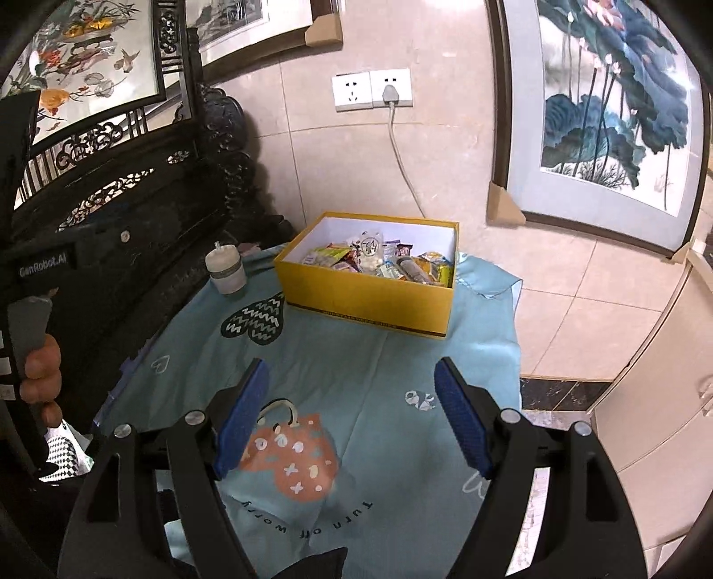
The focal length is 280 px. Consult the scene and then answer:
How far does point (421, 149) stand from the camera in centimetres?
52.7

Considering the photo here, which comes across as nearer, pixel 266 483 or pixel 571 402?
pixel 266 483

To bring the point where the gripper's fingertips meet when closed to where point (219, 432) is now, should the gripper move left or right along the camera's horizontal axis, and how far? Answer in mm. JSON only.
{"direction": "left", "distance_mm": 43}

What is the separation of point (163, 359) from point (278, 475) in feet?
1.146

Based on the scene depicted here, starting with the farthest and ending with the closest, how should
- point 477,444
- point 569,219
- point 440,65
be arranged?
point 569,219, point 440,65, point 477,444

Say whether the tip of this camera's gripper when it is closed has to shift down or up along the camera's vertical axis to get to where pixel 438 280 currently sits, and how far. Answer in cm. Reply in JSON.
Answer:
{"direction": "up", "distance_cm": 5.9}

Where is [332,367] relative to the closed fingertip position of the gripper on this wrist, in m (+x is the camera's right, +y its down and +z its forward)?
(-0.035, 0.091, 0.316)

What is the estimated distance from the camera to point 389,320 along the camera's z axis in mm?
481

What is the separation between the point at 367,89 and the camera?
465 mm

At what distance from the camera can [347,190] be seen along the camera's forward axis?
648 mm

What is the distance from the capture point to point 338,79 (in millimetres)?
466

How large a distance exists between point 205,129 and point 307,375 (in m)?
0.636

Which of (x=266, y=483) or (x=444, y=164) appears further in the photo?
(x=444, y=164)

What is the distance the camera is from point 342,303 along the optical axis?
0.496 metres

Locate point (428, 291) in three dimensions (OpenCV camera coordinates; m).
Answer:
(0.114, 0.000, 0.407)

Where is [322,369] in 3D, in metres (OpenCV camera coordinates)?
(-0.051, 0.131, 0.445)

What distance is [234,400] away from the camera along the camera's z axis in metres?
0.085

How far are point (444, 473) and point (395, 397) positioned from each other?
14.1cm

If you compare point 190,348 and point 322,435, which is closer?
point 322,435

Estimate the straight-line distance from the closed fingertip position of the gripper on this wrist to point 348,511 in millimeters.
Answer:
266

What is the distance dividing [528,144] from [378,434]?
588mm

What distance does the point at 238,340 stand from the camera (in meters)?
0.510

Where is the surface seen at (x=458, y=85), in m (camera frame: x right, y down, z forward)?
(0.213, -0.415, 0.408)

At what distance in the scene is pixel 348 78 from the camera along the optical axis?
0.460 metres

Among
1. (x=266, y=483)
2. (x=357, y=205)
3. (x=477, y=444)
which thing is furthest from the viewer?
(x=357, y=205)

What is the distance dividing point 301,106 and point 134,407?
2.449 ft

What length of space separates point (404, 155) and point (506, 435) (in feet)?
1.962
